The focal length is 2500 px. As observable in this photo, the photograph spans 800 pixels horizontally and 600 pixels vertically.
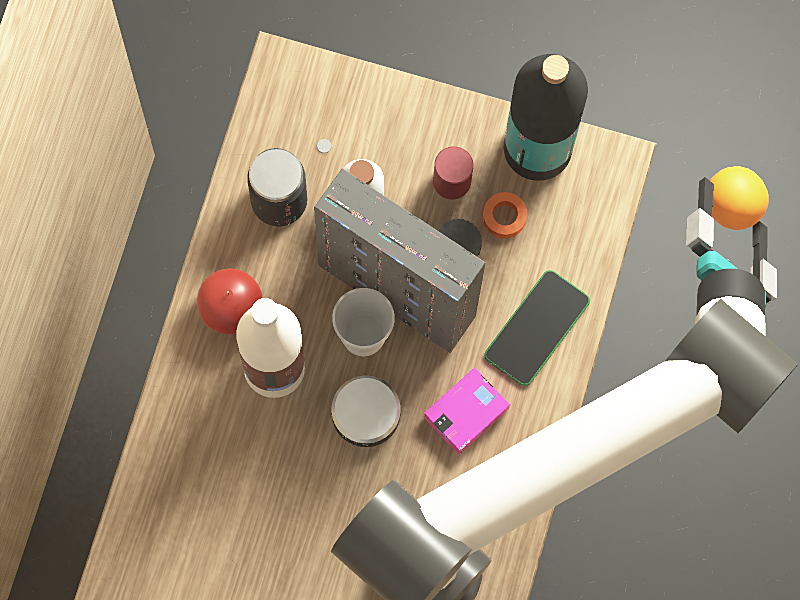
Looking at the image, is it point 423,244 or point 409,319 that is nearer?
point 423,244

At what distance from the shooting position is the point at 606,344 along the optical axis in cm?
392.7

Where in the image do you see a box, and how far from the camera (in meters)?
[398, 259], 2.880 meters

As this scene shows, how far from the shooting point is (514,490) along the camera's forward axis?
2568 mm

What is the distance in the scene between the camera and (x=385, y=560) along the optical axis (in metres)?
2.529

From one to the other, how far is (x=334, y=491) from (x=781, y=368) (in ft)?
2.240

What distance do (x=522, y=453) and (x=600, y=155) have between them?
708mm

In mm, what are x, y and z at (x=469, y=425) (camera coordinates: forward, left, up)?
(3079, -85, -154)

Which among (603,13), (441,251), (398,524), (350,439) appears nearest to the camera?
(398,524)

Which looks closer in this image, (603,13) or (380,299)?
(380,299)

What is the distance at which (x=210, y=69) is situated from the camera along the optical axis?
13.213 ft

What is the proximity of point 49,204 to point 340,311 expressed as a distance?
47.0 centimetres

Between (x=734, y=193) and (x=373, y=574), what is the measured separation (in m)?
0.648

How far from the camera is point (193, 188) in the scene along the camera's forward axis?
397.9cm

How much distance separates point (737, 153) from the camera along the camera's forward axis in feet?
13.139

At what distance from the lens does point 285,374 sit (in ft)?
9.845

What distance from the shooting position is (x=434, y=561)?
2523 millimetres

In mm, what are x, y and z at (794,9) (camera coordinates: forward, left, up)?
(4065, -640, 472)
